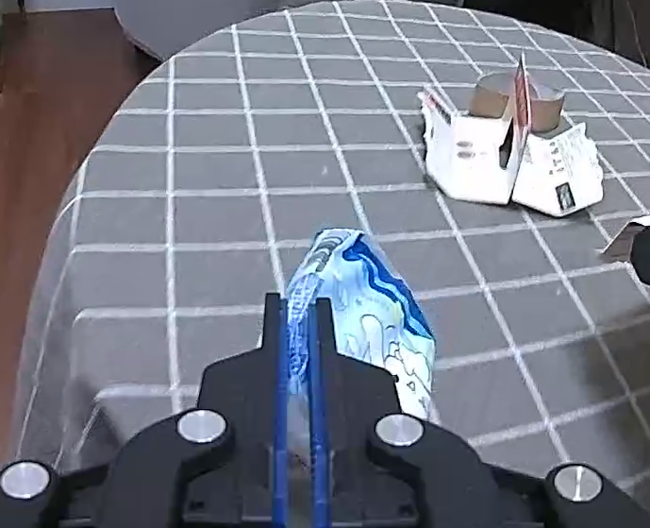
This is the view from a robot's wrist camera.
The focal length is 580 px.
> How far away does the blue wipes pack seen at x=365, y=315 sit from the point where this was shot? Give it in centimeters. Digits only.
15.9
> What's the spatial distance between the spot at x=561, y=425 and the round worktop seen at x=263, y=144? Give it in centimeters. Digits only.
18.6
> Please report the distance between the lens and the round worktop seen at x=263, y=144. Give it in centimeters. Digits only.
27.8
